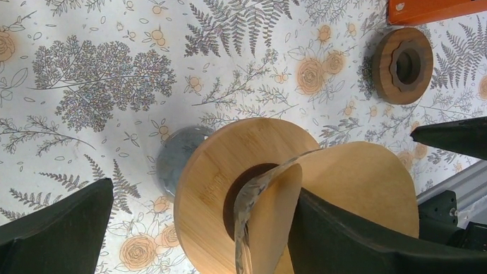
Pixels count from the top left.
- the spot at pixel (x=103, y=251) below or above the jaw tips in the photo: Below.
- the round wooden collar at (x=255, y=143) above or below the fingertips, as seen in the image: Above.
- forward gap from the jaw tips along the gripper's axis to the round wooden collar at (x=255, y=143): 4.6 centimetres.
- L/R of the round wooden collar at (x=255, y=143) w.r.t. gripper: Right.
